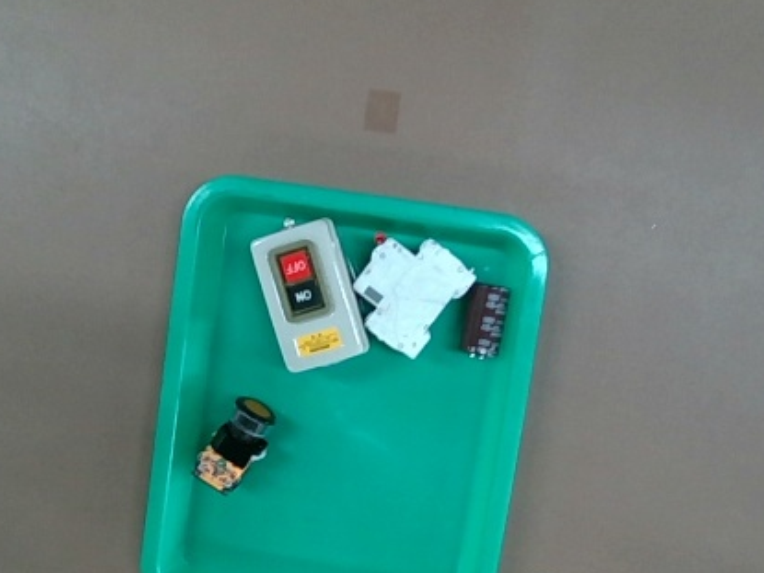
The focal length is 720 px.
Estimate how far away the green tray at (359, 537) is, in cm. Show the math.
Real size ≈ 26.0 cm
Opposite edges: (163, 390), (518, 443)
Size in pixels = √((518 − 163)² + (443 − 390)²) = 359 px
Distance = focal length × real size ÷ size in pixels = 720 × 26.0 ÷ 359 = 52.1 cm
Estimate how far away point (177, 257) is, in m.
0.513
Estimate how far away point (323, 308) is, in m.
0.486
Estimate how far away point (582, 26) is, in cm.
50.4
